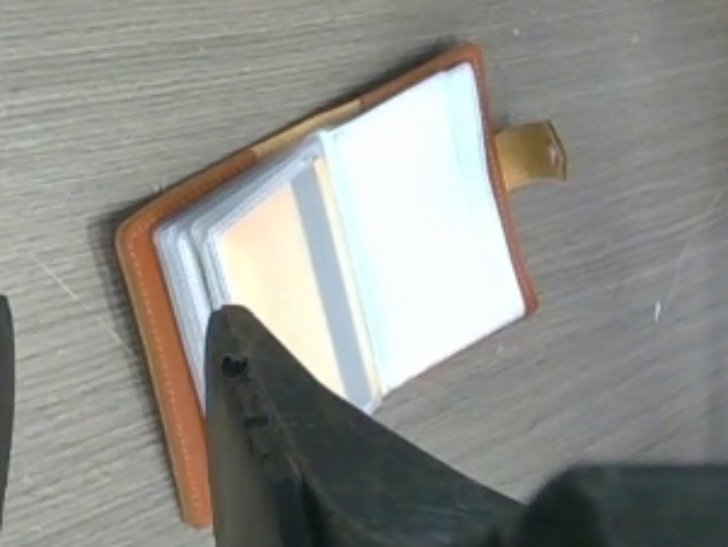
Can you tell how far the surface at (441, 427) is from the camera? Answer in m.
0.406 m

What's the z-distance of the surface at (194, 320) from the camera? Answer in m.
0.291 m

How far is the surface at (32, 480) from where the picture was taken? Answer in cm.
27.9 cm

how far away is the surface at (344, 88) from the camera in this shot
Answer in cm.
33.9 cm

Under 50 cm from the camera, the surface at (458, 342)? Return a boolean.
true

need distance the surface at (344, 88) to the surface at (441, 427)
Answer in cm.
13.7 cm

